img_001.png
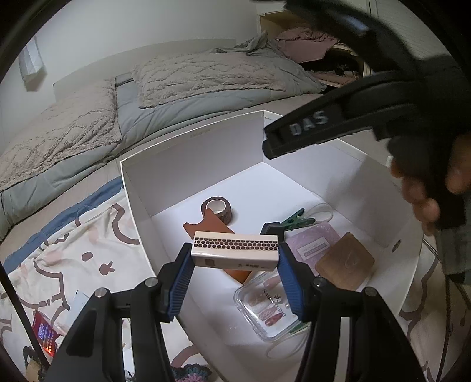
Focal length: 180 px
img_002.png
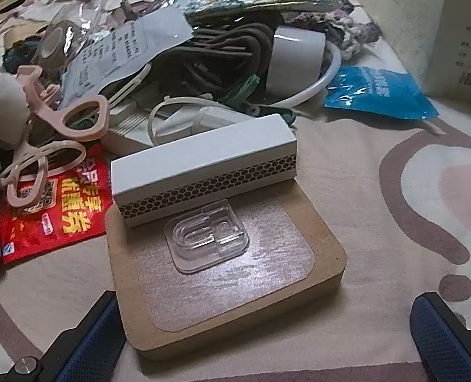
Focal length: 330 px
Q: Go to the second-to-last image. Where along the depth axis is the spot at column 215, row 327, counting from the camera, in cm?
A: Roughly 16.2 cm.
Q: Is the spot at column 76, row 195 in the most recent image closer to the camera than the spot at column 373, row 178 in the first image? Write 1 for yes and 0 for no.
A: 1
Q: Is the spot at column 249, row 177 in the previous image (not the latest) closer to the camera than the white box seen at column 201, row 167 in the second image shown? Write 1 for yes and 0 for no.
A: 0
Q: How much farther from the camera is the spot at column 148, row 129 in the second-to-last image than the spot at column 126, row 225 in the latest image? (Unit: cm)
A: 45.0 cm.
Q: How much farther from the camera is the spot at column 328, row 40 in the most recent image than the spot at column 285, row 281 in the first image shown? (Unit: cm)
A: 7.4 cm.
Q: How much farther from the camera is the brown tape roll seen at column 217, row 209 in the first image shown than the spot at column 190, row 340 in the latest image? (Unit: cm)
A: 18.6 cm.
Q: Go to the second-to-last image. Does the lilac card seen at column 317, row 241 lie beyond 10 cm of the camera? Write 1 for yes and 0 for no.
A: 1
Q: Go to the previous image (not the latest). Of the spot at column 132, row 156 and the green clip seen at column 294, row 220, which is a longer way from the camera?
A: The green clip seen at column 294, row 220.
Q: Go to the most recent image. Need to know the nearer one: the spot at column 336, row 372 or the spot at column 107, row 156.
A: The spot at column 336, row 372.
